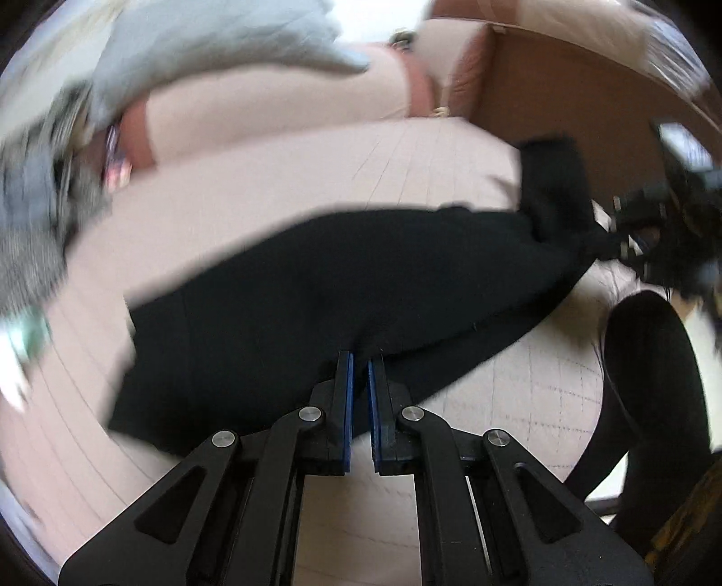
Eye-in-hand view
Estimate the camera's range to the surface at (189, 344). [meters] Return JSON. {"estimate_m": 0.146}
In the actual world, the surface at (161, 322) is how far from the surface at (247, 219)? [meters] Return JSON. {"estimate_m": 0.173}
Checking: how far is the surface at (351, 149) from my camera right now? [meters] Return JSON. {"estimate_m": 0.434}
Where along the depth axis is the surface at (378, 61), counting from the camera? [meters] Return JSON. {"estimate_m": 0.494}
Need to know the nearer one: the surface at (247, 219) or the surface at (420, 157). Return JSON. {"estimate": "surface at (247, 219)"}
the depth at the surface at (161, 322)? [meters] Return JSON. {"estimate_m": 0.159}
